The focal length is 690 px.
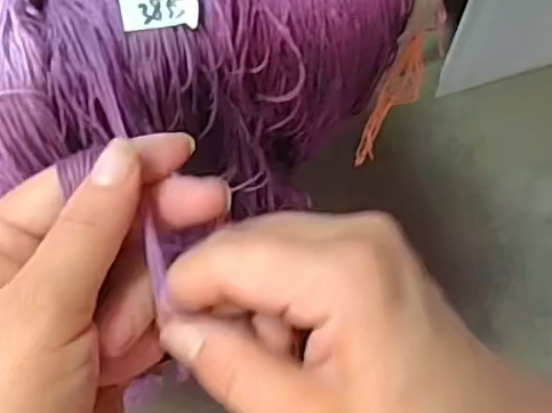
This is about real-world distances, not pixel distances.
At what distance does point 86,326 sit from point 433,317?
91 millimetres

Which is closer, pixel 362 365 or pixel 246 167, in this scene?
pixel 362 365

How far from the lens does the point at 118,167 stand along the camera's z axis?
193 mm

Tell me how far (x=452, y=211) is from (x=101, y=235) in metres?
1.333

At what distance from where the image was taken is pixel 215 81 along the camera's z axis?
0.829ft

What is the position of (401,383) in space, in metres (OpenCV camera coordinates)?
(0.032, 0.044, 0.181)

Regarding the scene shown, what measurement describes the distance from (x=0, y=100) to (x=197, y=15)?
0.237 ft

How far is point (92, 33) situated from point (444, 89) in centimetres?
120.9

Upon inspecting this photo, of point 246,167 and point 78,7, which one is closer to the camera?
point 78,7

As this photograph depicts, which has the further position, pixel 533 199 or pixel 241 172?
pixel 533 199

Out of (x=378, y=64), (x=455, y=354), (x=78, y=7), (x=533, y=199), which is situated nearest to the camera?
(x=455, y=354)

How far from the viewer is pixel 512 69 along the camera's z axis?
134.0cm

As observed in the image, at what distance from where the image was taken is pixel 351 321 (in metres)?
0.178

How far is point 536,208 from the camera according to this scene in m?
1.354

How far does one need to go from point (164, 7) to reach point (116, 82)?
3.1 cm

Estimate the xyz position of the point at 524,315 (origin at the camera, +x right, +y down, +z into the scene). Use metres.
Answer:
(0.465, 0.200, 1.341)

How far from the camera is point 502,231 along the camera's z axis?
1387mm

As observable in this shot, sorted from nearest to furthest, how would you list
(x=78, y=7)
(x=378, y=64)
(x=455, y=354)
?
(x=455, y=354) → (x=78, y=7) → (x=378, y=64)

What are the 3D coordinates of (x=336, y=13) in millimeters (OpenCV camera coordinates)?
(22, -71, 244)

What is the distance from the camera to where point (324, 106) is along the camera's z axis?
0.910 feet

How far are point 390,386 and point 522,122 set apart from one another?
1.265 metres

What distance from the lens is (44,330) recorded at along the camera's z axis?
167 mm

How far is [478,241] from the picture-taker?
4.603 ft
